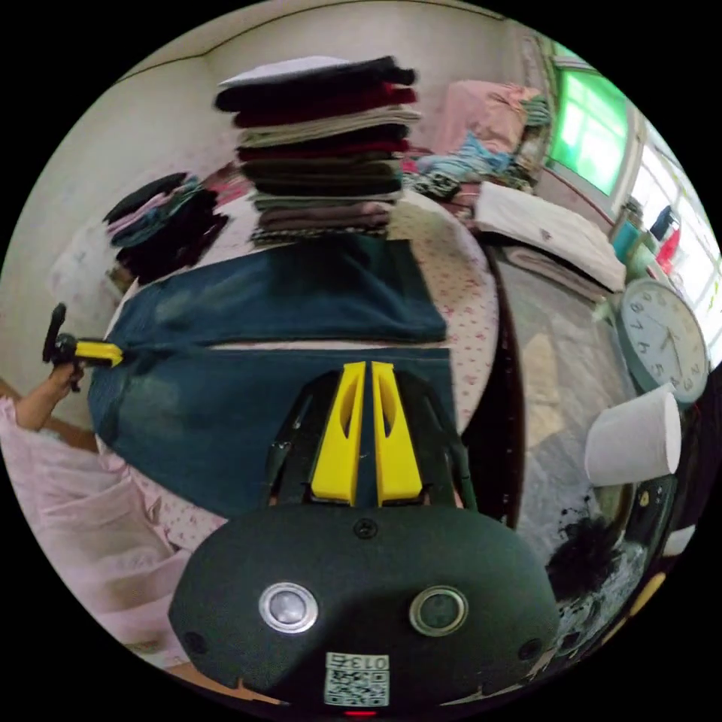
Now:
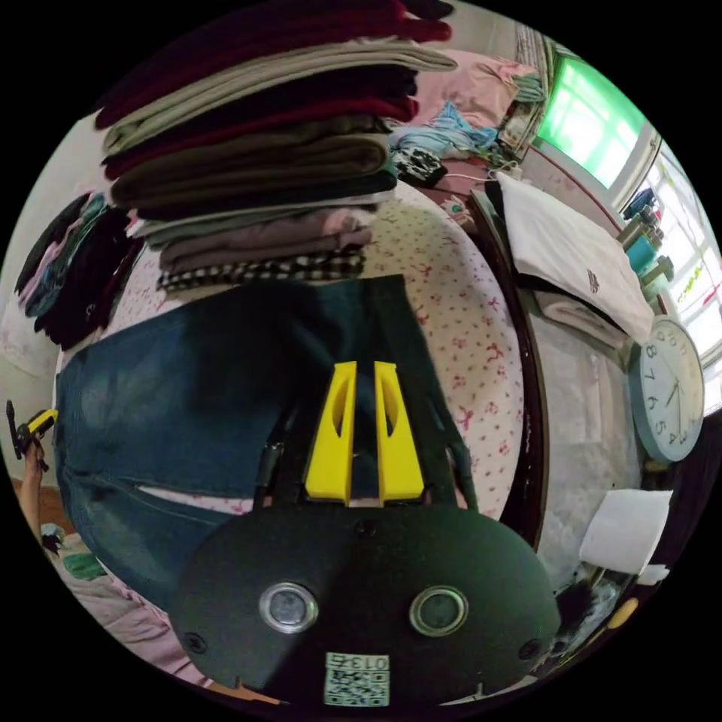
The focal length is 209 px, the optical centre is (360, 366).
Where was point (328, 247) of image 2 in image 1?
[365, 222]
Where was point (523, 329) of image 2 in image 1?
[495, 272]
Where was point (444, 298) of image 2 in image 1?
[438, 255]
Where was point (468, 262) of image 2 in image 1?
[459, 239]
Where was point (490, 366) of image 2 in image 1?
[468, 290]
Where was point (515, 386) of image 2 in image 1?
[489, 309]
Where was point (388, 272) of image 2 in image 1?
[401, 238]
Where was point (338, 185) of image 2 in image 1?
[371, 186]
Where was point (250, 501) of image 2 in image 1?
[290, 347]
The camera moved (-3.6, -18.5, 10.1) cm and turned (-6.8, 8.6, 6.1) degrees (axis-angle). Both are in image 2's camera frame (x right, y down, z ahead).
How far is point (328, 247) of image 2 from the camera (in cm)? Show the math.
Same point in image 1: (365, 222)
Lens distortion: too large to triangulate
Depth ≈ 22.1 cm
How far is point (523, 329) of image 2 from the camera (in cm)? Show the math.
Same point in image 1: (495, 272)
Lens distortion: too large to triangulate
Depth ≈ 22.3 cm
